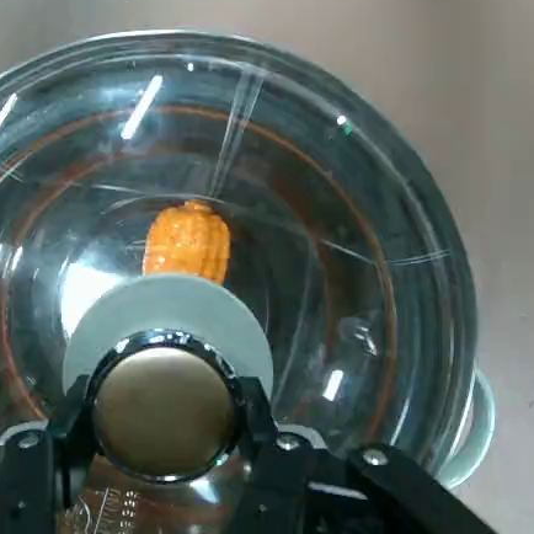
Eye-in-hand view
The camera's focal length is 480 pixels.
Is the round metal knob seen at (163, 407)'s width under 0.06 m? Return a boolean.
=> True
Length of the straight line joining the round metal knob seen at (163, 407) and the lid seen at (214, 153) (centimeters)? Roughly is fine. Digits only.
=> 11
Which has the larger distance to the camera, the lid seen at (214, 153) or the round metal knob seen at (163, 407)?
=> lid
